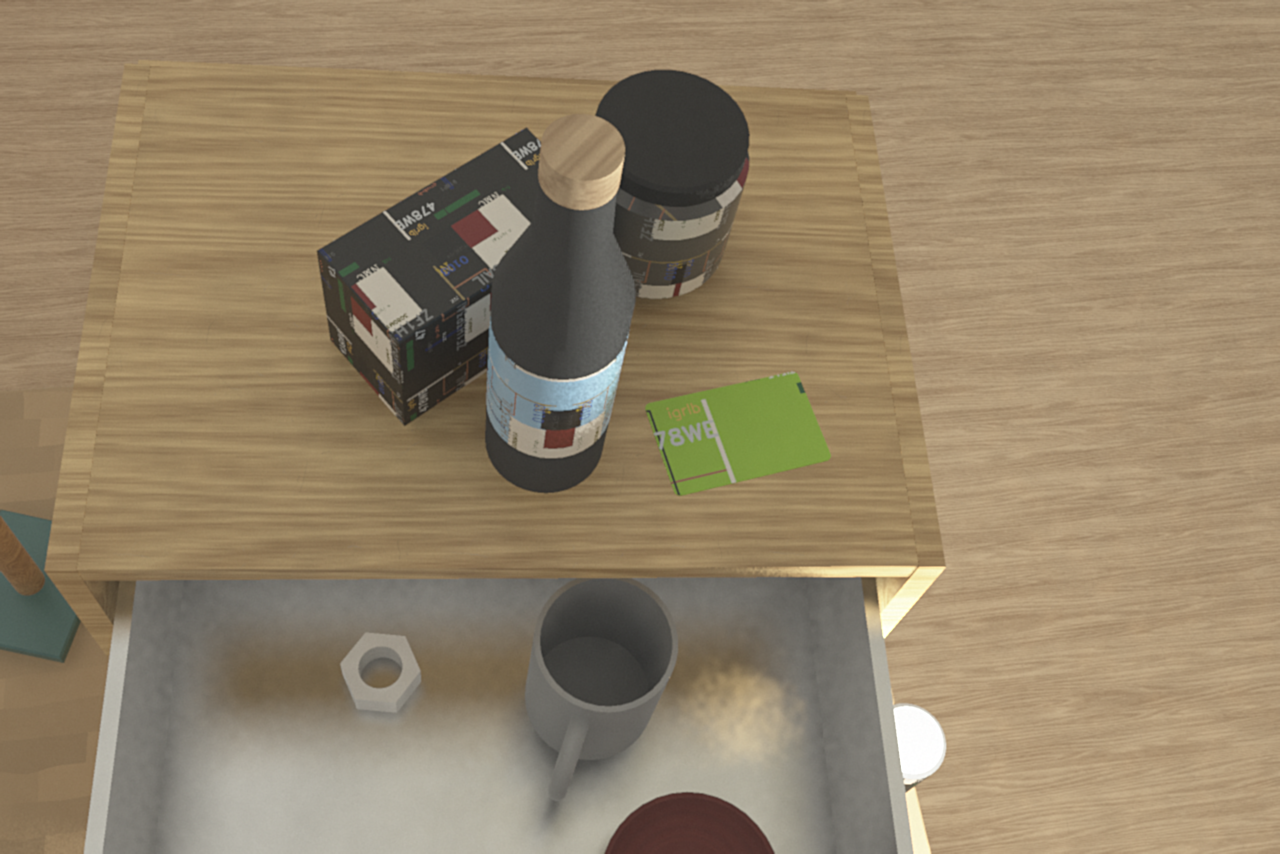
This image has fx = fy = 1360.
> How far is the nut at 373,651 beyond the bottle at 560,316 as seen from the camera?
The nut at 373,651 is 227 millimeters farther back.
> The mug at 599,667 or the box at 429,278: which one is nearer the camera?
The box is nearer the lens.
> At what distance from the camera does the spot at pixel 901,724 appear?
Depth: 1173 millimeters.
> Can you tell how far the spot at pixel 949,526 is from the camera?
About 2387 millimeters from the camera.
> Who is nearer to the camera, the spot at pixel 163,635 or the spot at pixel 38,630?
I'd say the spot at pixel 163,635.
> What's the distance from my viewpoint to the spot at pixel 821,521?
The depth is 683 millimeters.
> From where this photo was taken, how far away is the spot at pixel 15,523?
Looks like 1270 millimeters.
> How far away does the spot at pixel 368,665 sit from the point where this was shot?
About 776 millimeters from the camera.
